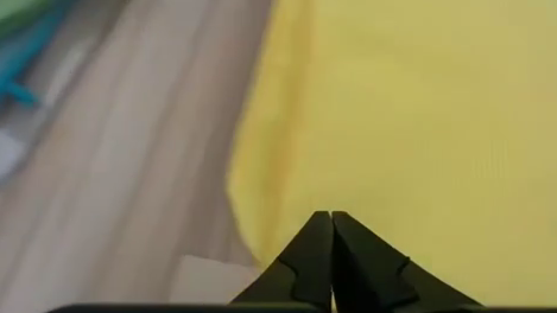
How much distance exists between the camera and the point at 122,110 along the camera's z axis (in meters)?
0.20

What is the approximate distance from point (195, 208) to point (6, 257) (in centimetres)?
8.6

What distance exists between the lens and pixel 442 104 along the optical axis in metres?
0.17

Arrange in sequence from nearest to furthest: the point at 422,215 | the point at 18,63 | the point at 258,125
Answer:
the point at 422,215 → the point at 258,125 → the point at 18,63

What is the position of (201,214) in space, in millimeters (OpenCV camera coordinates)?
(-33, 25, 168)

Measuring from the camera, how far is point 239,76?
0.20 m

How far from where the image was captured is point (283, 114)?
18.3 centimetres

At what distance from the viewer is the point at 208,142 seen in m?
0.18

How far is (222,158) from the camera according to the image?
0.18 meters

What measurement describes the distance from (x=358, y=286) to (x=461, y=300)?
0.067 feet

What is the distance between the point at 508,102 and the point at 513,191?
44mm

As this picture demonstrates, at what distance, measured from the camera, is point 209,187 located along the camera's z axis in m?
0.17

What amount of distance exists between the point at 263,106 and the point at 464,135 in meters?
0.09

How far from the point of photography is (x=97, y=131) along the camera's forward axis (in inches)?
7.73

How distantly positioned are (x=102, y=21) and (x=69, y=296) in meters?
0.15

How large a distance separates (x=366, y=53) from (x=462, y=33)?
0.05 m

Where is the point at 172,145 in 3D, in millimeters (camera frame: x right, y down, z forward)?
(-50, -5, 186)

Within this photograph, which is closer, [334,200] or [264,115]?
[334,200]

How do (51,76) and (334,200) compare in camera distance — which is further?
(51,76)

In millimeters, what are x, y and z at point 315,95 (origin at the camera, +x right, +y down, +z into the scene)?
(18, -29, 184)

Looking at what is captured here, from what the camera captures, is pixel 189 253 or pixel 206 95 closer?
pixel 189 253

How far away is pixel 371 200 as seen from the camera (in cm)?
15.8

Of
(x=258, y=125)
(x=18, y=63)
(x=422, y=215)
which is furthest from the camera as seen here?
(x=18, y=63)
